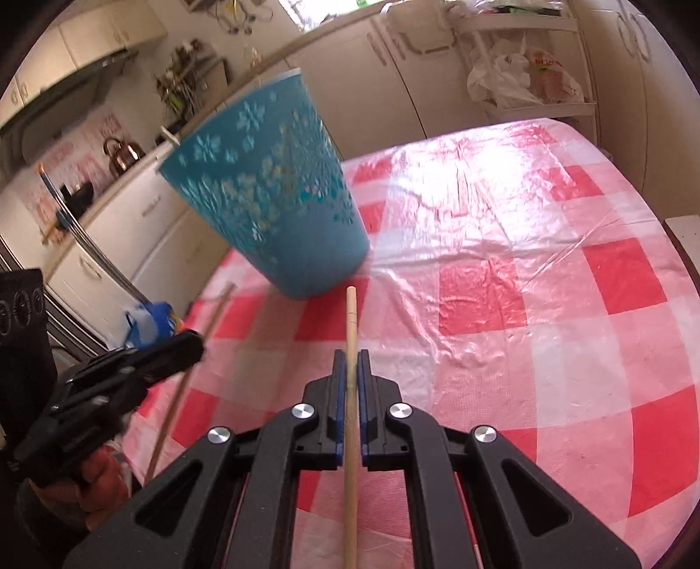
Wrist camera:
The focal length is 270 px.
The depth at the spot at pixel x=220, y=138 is 11.8 cm.
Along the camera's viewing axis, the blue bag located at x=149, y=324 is 60.9 cm out.
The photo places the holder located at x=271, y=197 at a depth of 15.5 cm.
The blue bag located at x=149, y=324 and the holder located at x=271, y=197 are 71.6 cm apart.
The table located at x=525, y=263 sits 15.2 cm from the camera.
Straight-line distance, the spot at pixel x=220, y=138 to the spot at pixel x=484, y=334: 18.5 cm.
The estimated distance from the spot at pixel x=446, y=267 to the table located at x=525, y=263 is 5.8 cm.
